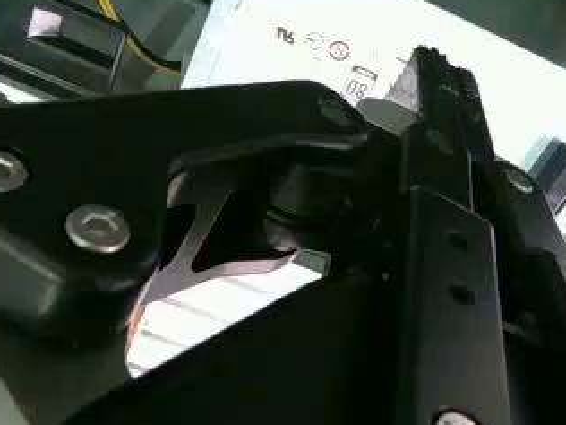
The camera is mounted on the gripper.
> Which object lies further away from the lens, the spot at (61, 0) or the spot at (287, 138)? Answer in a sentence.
For the spot at (61, 0) versus the spot at (287, 138), the deeper object is the spot at (61, 0).
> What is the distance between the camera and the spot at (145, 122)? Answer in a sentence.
Judging by eye, the spot at (145, 122) is 0.097m from the camera.
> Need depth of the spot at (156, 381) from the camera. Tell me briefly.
Measured from the camera, the spot at (156, 381) is 0.071m away.
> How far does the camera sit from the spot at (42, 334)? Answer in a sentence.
Judging by eye, the spot at (42, 334) is 0.077m from the camera.
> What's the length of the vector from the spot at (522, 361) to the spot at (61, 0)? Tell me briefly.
Straight-line distance, the spot at (522, 361) to the spot at (61, 0): 0.193m.
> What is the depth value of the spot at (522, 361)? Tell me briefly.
The spot at (522, 361) is at a depth of 0.088m.
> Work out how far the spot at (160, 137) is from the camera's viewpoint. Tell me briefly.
From the lens, the spot at (160, 137) is about 0.095m away.
